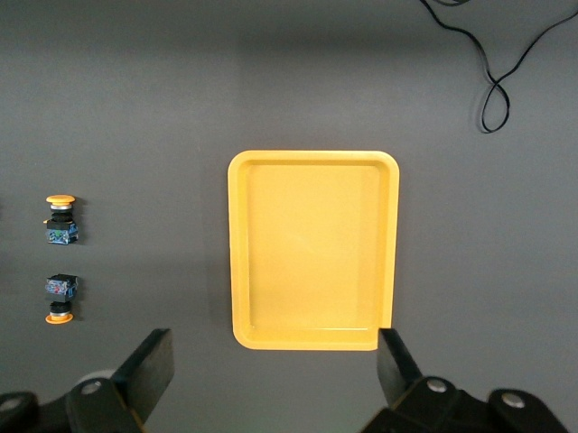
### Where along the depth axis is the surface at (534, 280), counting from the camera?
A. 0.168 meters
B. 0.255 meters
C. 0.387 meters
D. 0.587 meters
D

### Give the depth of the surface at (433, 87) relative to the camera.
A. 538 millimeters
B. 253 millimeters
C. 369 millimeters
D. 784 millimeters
A

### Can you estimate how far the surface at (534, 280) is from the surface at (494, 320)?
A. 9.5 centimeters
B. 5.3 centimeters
A

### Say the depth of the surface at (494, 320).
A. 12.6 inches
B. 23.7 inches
B

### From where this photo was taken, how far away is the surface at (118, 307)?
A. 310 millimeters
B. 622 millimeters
B

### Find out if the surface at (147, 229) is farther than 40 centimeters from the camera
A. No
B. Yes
B

